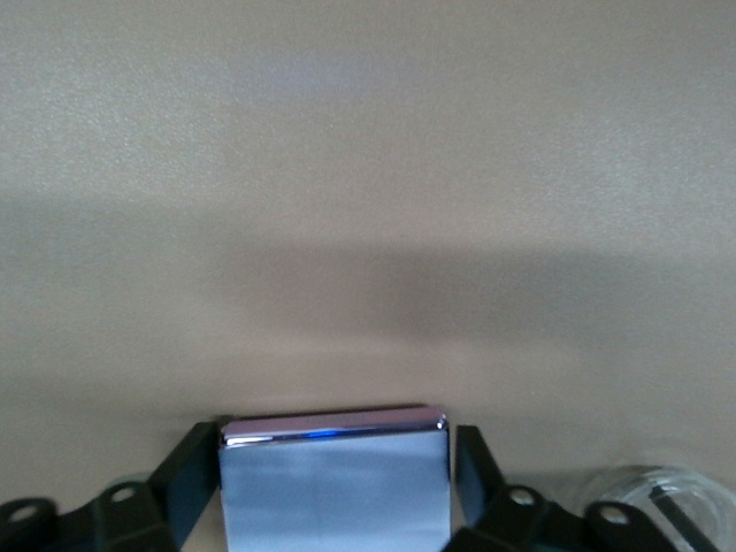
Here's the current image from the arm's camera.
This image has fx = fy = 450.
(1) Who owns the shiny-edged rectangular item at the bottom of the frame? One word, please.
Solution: Unknown
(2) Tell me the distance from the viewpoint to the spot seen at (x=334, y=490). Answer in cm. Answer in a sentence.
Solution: It's roughly 14.3 centimeters from the lens.
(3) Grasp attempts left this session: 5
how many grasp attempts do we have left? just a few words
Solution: 5 attempts left
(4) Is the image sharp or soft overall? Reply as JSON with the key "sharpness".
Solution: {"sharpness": "soft"}
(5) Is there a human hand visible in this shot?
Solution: No, there's no human hand in view.
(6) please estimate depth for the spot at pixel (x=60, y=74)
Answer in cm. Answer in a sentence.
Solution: It's 13.3 centimeters away.
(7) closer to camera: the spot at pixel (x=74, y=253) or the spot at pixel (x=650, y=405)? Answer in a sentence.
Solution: The spot at pixel (x=74, y=253) is nearer.
